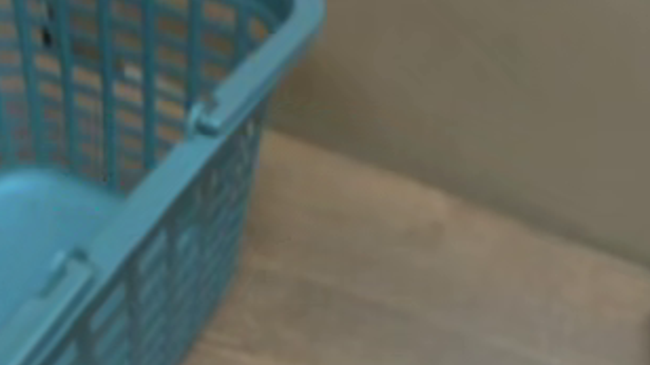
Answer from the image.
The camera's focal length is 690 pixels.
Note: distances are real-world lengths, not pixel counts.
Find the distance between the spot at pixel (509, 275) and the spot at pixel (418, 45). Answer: approx. 9.1 inches
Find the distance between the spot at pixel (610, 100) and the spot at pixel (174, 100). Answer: approx. 14.4 inches
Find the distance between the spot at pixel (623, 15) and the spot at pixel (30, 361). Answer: approx. 19.5 inches
